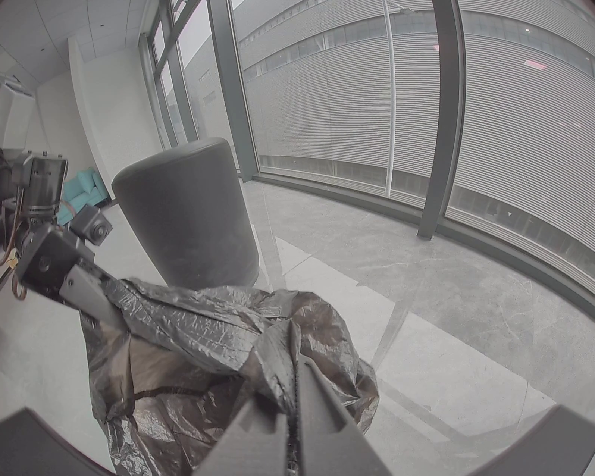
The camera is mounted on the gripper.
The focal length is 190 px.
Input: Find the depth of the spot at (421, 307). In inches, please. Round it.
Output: Somewhere near 18 in.
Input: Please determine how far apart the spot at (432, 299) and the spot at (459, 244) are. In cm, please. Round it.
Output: Roughly 37 cm in a straight line.
